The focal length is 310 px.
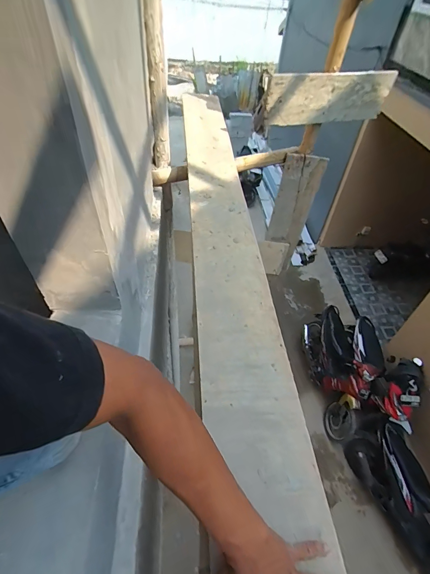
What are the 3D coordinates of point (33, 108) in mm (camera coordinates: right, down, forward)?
(-180, -176, 310)

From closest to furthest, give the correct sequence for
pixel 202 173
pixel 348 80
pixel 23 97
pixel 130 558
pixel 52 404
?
pixel 52 404, pixel 23 97, pixel 130 558, pixel 202 173, pixel 348 80

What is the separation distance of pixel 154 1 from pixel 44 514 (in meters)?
1.26

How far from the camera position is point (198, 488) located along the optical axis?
0.996 ft

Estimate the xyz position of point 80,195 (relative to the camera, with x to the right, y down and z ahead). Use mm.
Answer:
(-165, -111, 382)

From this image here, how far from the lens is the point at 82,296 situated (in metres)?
0.53

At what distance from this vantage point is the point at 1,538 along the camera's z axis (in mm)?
338

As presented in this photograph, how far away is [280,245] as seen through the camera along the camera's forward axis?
5.778ft

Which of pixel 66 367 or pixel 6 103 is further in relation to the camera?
pixel 6 103

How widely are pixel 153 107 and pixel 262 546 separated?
1.24 metres

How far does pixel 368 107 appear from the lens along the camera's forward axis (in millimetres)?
1296

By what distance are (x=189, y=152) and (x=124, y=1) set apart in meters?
0.46

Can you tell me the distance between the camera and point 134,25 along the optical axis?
0.79 metres

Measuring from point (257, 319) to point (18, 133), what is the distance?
496mm

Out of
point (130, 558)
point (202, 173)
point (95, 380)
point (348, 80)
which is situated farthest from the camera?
point (348, 80)

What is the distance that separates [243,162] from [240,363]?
103.5 centimetres

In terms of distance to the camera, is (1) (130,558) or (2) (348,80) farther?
(2) (348,80)

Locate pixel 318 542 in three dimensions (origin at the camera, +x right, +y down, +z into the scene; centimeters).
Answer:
(13.3, 33.0, 40.5)

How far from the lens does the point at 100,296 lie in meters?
0.53

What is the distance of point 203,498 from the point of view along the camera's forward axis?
30.5cm

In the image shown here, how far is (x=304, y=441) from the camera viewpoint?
498mm

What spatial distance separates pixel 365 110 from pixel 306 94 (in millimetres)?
330

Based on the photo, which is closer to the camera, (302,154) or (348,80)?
(348,80)
